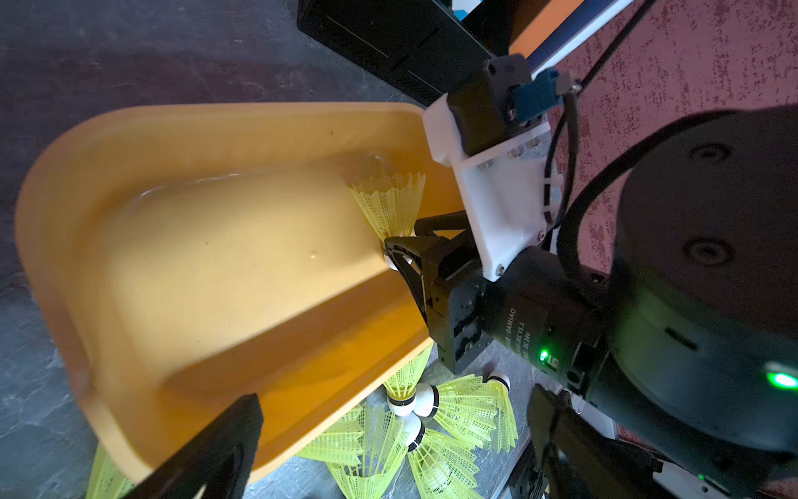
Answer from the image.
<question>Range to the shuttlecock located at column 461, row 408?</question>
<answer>270 millimeters.</answer>
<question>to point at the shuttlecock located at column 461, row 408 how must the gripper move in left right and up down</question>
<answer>Right 64 millimeters / down 163 millimeters.</answer>
